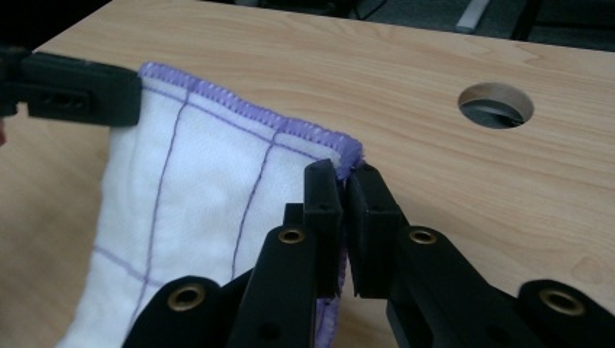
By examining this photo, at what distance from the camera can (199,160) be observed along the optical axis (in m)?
0.138

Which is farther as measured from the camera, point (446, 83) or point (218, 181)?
point (446, 83)

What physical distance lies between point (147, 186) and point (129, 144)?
0.021 meters

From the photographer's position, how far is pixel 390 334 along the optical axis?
0.154 meters

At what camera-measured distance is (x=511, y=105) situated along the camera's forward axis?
244mm

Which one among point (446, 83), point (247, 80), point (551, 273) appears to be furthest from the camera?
point (247, 80)

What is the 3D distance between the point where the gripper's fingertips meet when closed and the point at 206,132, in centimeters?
6.2

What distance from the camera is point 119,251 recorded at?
0.149 metres

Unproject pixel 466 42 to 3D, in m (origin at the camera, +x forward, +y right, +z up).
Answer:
(0.280, 0.142, 0.117)

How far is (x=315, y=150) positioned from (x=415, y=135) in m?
0.144

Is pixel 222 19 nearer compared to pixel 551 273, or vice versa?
pixel 551 273

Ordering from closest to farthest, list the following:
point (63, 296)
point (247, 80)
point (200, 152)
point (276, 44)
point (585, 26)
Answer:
point (200, 152) → point (63, 296) → point (247, 80) → point (276, 44) → point (585, 26)

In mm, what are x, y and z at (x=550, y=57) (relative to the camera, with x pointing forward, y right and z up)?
(250, 195, 93)

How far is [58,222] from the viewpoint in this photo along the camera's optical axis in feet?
0.769

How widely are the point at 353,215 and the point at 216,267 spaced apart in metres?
0.073

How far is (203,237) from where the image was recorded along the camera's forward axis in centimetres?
13.4

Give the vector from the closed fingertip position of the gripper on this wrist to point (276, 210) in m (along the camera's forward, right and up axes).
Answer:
(0.004, -0.020, -0.007)

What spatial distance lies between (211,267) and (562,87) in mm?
268

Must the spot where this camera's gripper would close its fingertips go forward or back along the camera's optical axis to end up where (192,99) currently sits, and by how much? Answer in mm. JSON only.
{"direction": "forward", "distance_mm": 22}

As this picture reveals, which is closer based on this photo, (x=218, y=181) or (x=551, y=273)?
(x=218, y=181)

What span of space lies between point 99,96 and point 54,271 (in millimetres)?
151

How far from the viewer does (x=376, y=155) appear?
0.727 ft

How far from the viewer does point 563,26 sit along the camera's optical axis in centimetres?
109.1

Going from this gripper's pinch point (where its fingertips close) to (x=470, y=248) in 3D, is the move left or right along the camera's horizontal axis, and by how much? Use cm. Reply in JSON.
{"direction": "right", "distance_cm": 8.1}

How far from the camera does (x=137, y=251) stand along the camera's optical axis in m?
0.147

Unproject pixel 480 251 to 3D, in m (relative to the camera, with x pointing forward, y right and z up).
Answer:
(0.170, 0.094, -0.042)

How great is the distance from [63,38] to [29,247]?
0.346 m
